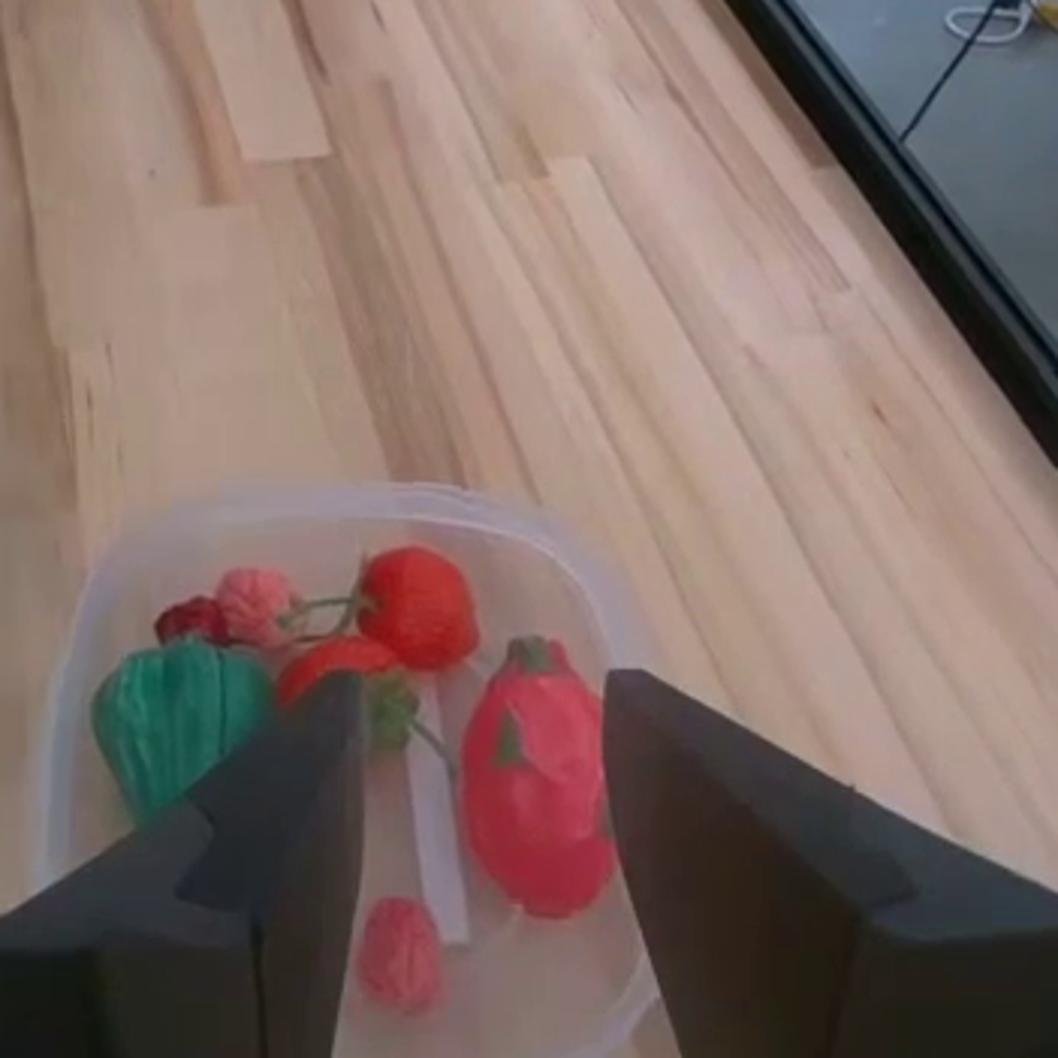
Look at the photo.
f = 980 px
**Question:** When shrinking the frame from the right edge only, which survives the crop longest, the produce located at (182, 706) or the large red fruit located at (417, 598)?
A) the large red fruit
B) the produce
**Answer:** B

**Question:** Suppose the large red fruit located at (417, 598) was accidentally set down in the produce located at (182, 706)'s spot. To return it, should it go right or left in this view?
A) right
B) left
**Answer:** A

